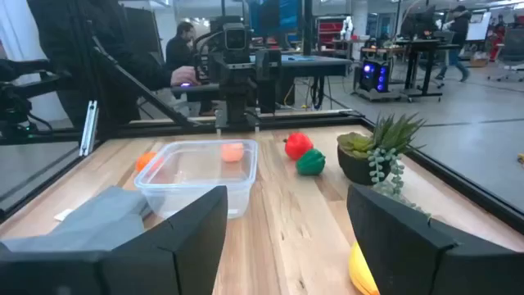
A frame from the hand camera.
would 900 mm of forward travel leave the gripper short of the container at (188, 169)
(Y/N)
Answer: N.
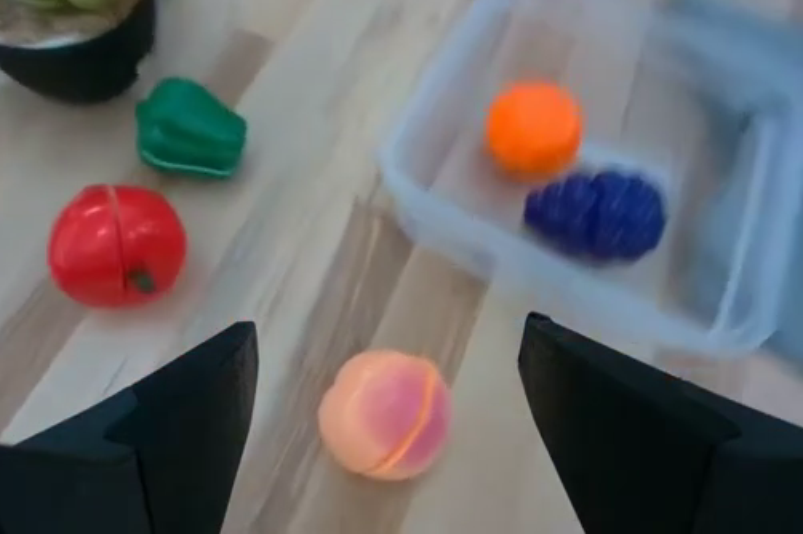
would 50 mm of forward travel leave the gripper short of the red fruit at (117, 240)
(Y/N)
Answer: Y.
